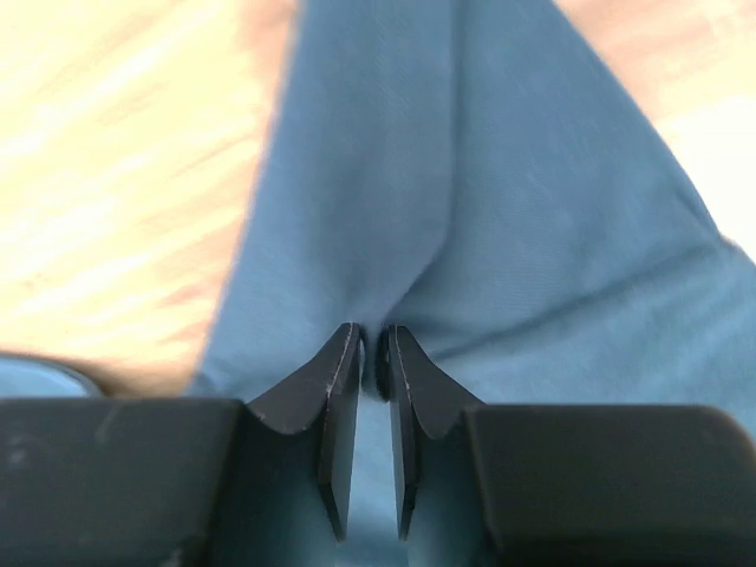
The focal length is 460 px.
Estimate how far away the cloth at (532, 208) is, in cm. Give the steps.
Actual span ≈ 13.6 cm
Edges: (257, 190), (712, 221)
Apparent span = √((712 − 257)² + (221 − 190)²) = 456 px
Depth = focal length × actual span ÷ apparent span = 460 × 13.6 ÷ 456 = 13.7 cm
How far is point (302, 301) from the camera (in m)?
0.164
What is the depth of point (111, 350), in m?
0.218
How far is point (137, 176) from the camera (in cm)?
18.4
